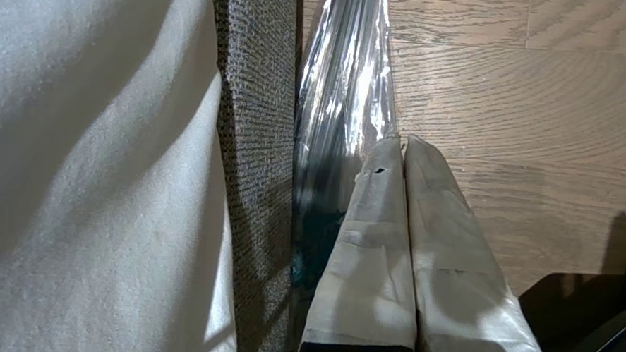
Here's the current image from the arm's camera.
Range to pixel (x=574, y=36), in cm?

Approximately 50.1 centimetres.

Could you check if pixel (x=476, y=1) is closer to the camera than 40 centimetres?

No

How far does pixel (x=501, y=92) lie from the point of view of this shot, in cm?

Roughly 51.8 centimetres from the viewpoint.

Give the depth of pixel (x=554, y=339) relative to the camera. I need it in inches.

Approximately 21.4 inches.

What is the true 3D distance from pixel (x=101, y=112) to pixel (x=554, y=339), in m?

About 0.591 metres apart.

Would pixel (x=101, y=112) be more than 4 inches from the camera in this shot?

Yes

